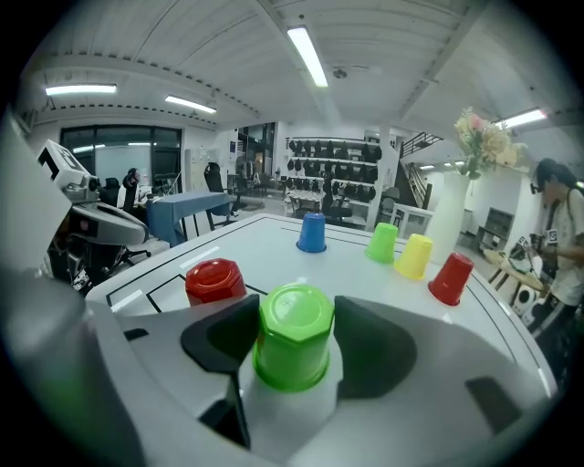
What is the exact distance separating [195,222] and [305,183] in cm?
231.9

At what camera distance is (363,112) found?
2.552 metres

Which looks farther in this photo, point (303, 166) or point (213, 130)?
point (213, 130)

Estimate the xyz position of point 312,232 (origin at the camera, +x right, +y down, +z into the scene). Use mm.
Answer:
(33, 5, 294)

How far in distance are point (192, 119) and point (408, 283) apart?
580.4 centimetres

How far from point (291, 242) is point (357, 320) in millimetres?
280

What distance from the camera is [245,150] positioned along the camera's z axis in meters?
5.052

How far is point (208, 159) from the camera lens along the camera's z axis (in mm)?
3783

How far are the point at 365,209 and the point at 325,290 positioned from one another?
3576 mm

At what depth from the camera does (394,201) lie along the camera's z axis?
3007 mm

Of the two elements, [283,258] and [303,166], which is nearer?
[283,258]

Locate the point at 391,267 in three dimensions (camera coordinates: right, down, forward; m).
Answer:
(0.203, 0.082, 0.257)

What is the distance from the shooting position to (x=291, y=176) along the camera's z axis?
3117 mm

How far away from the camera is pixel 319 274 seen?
233mm

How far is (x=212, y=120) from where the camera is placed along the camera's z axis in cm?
350.6

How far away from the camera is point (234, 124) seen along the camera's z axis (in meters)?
3.761

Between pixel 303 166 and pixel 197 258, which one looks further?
pixel 303 166
